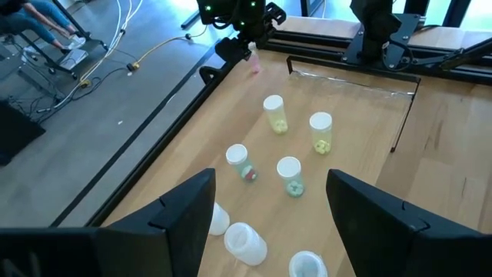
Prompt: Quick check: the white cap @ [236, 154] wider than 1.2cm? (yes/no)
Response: yes

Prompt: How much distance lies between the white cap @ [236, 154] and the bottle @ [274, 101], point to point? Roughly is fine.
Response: 9cm

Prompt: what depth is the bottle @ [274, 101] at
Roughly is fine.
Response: 34cm

